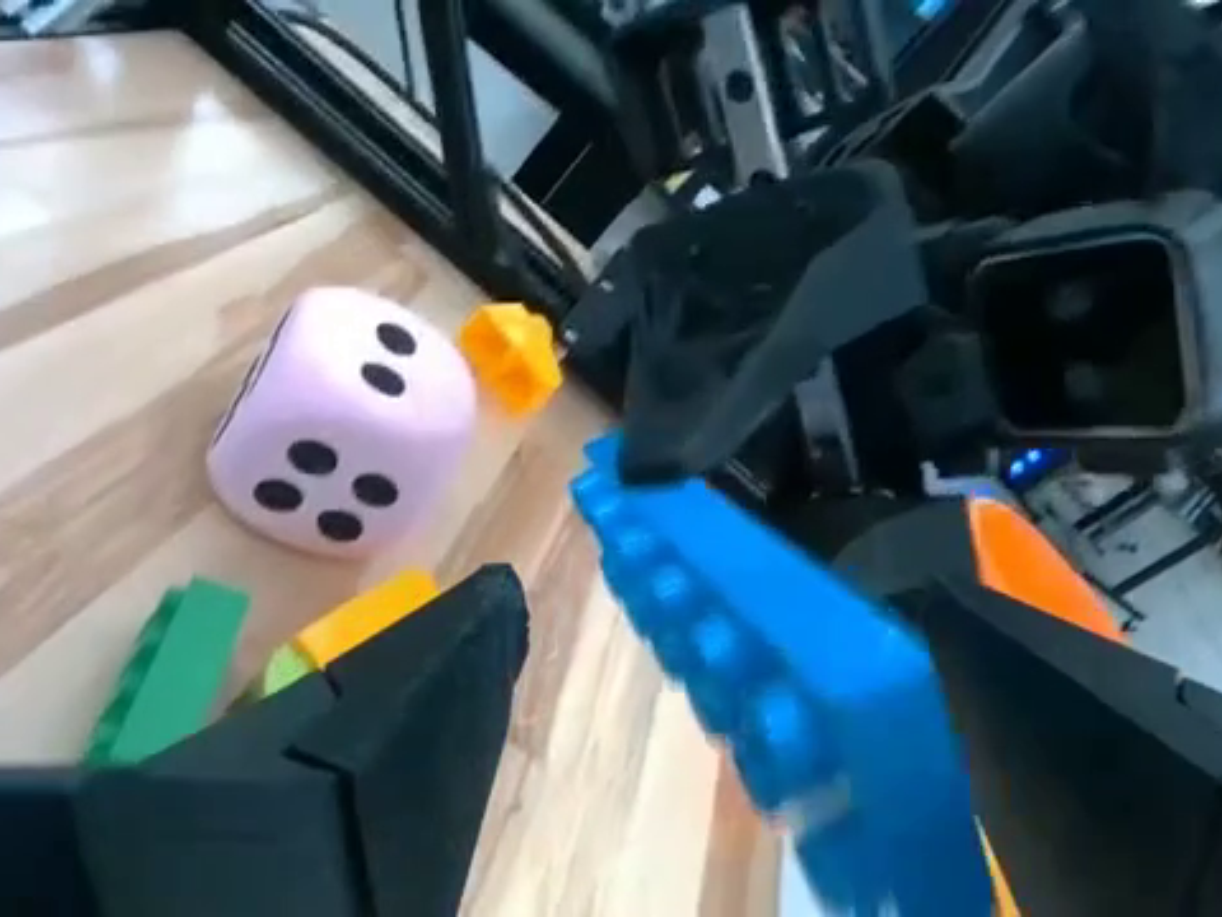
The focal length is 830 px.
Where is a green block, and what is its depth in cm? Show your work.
Pixel: (166, 691)
Edge pixels: (128, 659), (215, 702)
Size in the image = sqrt((215 - 128)^2 + (702 - 659)^2) = 97 px
Actual size ≈ 2.9 cm
Depth = focal length * actual size / size in the image = 830 * 2.9 / 97 = 24.8 cm
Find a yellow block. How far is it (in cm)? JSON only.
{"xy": [370, 607], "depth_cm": 29.8}
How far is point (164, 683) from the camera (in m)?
0.236
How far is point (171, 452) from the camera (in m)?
0.322
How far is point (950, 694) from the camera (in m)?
0.097
